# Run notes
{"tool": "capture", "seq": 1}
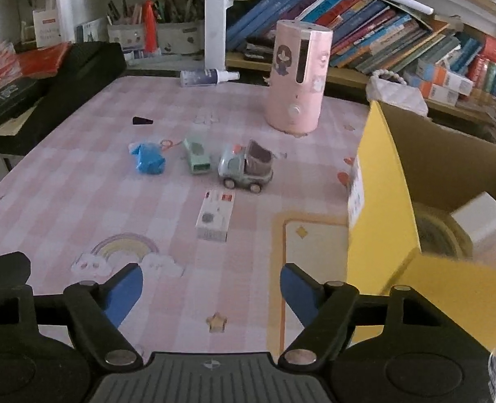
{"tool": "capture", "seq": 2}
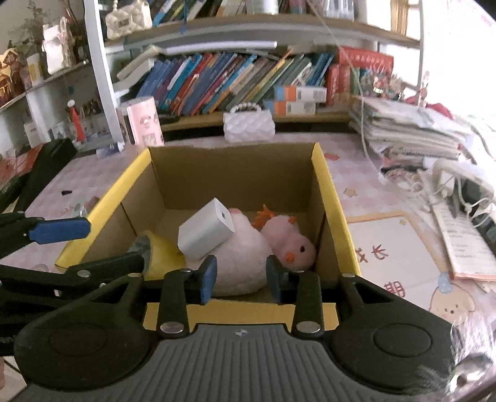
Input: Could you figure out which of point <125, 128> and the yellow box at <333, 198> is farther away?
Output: point <125, 128>
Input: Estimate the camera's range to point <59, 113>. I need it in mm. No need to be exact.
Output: 723
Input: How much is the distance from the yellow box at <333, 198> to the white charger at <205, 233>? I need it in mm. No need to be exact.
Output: 119
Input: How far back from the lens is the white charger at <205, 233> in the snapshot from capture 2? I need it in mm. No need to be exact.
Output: 205
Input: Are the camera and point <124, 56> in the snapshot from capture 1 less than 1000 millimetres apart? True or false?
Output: true
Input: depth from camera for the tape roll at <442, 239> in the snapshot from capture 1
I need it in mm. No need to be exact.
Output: 215
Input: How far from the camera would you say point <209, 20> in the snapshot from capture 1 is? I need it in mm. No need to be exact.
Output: 523
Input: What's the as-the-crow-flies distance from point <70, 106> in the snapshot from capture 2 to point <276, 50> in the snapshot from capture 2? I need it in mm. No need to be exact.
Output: 635
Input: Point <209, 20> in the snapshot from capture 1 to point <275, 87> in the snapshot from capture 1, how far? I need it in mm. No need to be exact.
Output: 237
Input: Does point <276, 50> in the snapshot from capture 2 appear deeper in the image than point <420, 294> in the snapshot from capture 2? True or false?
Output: true
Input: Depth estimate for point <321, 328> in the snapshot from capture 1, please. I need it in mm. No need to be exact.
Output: 69
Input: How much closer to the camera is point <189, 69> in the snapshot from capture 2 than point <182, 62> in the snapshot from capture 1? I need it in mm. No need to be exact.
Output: 110
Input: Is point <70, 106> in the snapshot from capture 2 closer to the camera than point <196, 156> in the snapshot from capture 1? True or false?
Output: false
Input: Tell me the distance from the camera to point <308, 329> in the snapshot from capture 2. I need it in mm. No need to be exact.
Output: 56
